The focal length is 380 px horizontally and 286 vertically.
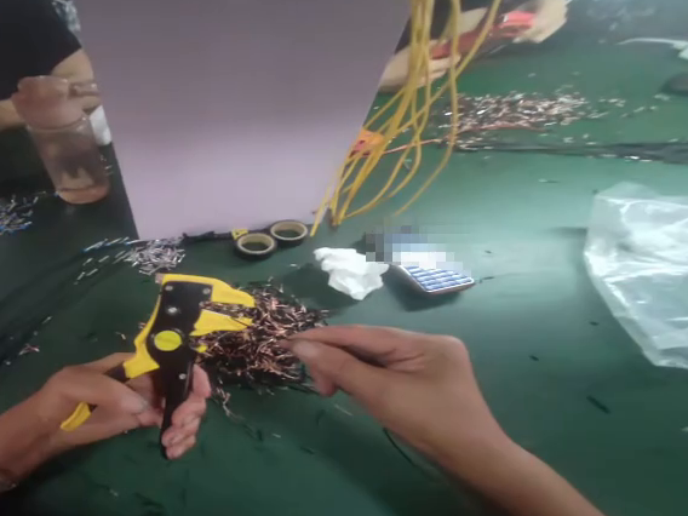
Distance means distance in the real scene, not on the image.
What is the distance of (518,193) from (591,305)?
0.717 ft

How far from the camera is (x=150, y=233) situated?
45.6cm

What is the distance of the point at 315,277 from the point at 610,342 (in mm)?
270

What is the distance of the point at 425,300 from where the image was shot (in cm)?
48.4

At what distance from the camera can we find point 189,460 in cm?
27.8

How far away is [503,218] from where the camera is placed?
0.622m

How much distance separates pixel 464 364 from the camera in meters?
0.245

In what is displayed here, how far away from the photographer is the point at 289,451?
0.314 metres

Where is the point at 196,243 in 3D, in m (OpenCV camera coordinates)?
(-0.171, -0.029, 0.468)

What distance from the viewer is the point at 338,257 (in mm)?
478

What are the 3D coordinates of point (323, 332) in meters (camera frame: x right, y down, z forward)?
(-0.010, 0.060, 0.251)

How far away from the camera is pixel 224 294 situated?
0.254 meters

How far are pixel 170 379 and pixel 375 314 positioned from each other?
25.9cm

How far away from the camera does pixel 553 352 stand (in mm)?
468

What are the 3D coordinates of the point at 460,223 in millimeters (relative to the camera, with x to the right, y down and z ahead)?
(123, -49, 600)

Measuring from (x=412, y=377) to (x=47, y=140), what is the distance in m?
0.507
